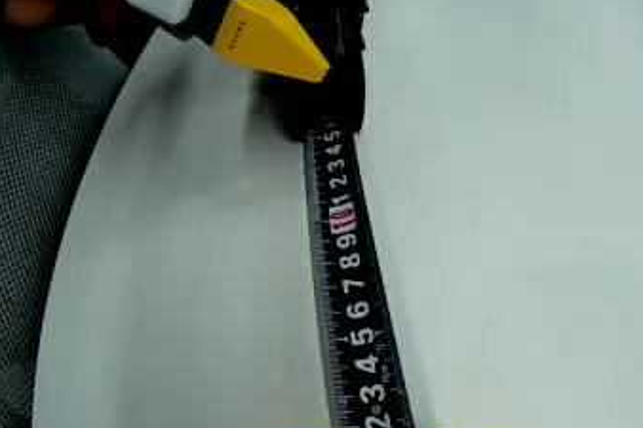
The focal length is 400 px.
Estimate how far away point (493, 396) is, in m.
0.129
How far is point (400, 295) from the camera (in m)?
0.152
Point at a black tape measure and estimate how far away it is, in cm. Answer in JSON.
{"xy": [370, 402], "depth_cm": 11.8}
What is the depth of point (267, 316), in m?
0.151
